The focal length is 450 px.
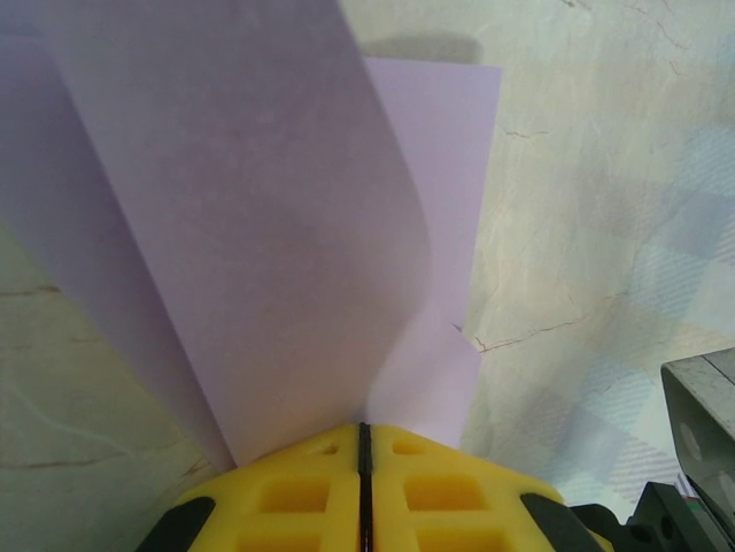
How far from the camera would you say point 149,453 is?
6.4 centimetres

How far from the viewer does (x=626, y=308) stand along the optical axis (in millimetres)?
186

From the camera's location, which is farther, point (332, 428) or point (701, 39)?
point (701, 39)

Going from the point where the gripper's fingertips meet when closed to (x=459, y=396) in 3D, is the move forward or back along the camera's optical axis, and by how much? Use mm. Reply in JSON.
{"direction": "forward", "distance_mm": 24}

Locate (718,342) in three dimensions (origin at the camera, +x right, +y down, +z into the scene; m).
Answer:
(0.312, 0.056, 0.390)

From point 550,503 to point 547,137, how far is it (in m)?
0.08

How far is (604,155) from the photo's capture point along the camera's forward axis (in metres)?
0.13

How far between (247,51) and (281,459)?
0.06 meters

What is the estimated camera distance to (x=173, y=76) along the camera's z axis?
50 mm

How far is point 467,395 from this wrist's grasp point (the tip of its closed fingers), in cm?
3.9

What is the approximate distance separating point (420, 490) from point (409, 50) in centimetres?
6.9

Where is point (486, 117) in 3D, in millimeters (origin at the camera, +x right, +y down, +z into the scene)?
(24, -31, 87)

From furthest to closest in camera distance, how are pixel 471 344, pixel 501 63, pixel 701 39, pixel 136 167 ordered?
1. pixel 701 39
2. pixel 471 344
3. pixel 501 63
4. pixel 136 167

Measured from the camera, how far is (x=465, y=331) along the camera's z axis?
0.355 feet

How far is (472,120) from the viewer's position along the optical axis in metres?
0.08

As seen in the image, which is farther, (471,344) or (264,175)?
(471,344)

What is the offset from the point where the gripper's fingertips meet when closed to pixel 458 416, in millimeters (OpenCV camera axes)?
(25, 2, 28)

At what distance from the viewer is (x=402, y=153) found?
76 mm

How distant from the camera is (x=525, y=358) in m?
0.14

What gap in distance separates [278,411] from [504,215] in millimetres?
65

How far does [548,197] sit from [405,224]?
0.165ft

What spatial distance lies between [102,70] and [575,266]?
13.2 cm

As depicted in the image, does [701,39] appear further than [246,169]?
Yes

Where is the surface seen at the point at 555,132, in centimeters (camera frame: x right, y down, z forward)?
(4.5, -3.4, 10.5)

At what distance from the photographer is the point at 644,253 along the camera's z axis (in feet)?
0.58

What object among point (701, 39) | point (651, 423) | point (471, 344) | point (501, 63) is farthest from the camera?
point (651, 423)

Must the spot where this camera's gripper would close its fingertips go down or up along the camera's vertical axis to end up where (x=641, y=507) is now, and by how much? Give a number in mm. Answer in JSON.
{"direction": "down", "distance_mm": 45}
